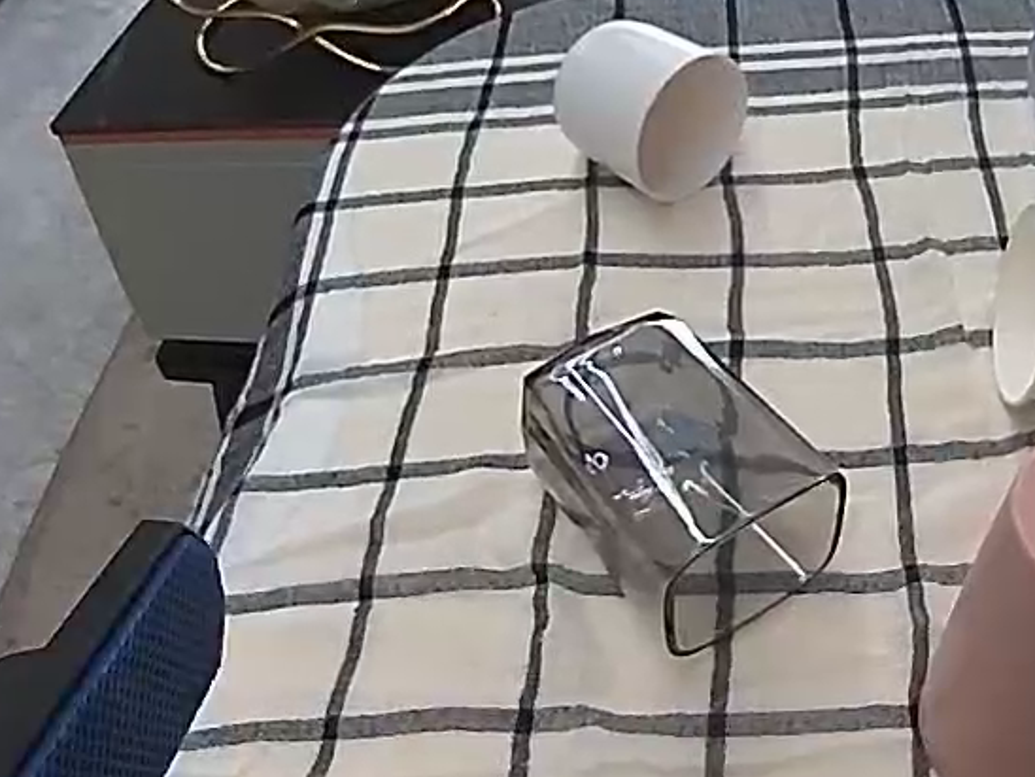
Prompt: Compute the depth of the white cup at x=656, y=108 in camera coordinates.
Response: 474mm

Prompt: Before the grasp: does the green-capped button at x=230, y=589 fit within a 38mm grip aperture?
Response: not visible

